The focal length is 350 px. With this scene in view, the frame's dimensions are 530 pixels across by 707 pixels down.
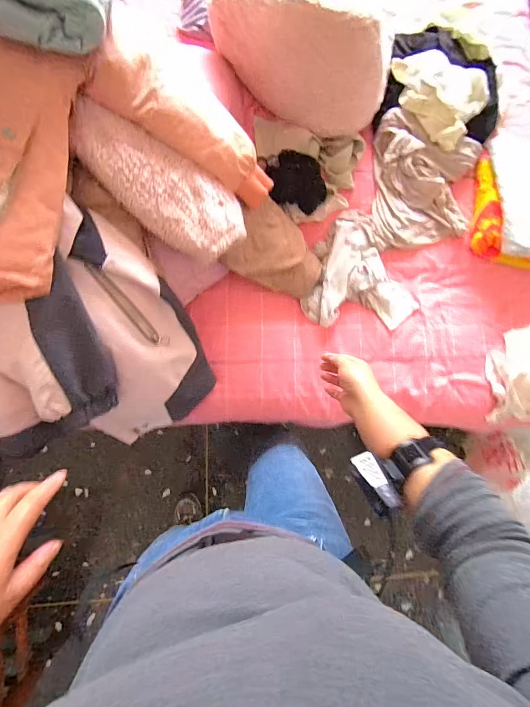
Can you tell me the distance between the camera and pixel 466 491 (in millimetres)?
352

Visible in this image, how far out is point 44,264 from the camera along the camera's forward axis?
0.45 metres

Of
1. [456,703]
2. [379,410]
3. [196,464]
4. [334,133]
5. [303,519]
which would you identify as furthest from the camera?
[196,464]

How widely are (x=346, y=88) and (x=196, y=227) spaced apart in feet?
1.32

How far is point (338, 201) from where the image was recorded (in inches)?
28.47

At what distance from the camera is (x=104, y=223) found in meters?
0.52

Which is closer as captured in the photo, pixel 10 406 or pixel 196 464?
pixel 10 406

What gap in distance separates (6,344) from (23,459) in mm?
747

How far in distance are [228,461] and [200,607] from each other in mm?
950

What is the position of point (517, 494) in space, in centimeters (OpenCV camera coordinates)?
(69.7, 39.0, 97.0)

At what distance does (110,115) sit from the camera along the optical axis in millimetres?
491

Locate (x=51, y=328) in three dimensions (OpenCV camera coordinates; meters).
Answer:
(-0.298, -0.035, 0.491)

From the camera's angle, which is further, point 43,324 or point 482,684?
point 43,324

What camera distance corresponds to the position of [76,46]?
1.397 feet

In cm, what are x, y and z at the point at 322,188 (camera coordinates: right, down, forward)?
(11.5, -32.9, 70.1)

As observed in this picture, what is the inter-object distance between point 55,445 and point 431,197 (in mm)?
1218

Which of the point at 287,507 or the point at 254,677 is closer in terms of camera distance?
the point at 254,677

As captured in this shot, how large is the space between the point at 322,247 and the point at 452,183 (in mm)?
327

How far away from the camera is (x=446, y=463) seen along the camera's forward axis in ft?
1.25

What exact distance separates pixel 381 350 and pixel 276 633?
60.4 cm

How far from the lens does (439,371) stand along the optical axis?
727mm

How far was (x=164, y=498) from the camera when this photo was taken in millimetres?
1148

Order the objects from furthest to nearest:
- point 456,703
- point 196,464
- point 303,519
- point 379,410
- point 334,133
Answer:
point 196,464 > point 334,133 > point 303,519 > point 379,410 > point 456,703
